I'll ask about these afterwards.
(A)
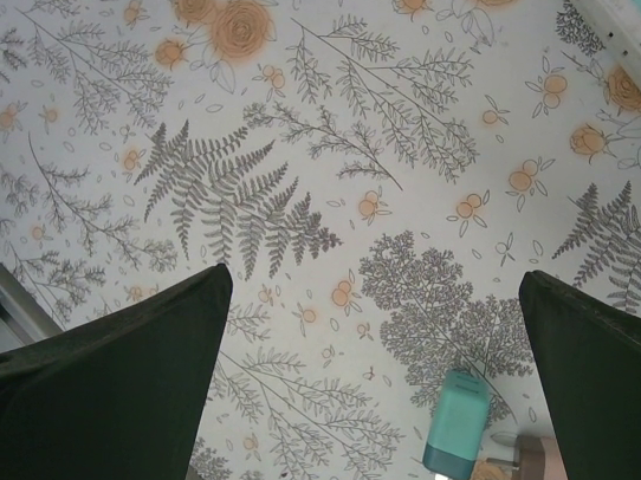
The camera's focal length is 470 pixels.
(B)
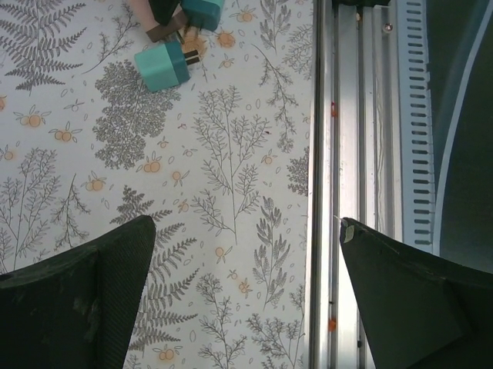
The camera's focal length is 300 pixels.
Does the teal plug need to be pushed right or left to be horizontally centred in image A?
left

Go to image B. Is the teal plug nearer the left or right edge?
left

